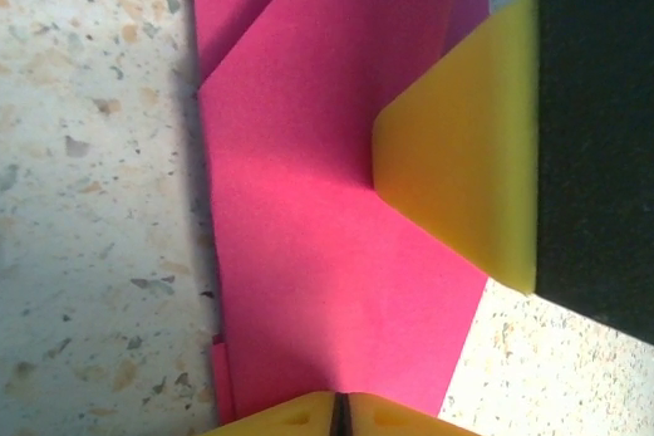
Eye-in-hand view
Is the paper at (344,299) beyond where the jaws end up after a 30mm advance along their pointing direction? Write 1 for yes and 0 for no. 0
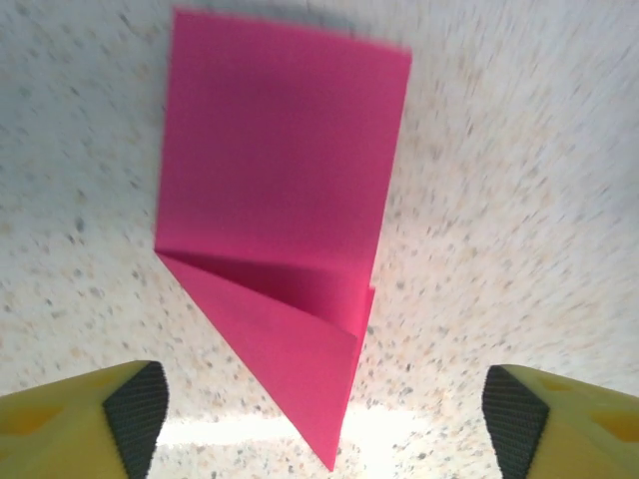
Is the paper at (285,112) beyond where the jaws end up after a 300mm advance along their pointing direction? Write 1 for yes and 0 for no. 0
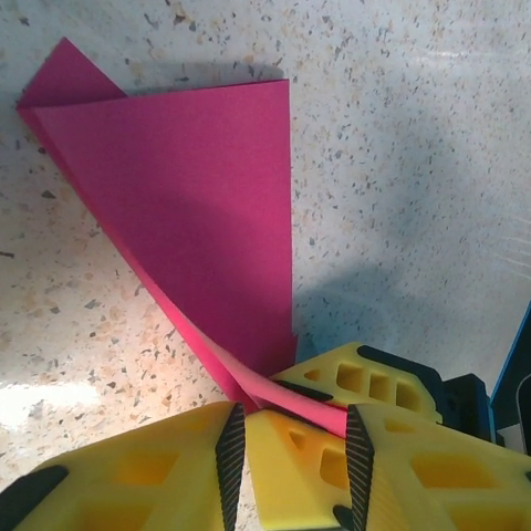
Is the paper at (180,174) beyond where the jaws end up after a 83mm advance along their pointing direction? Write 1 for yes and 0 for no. 0
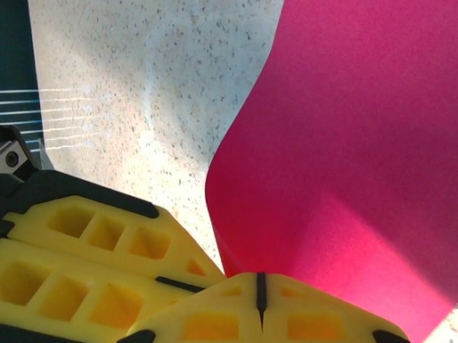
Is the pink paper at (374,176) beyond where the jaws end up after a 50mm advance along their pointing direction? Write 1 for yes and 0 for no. 0
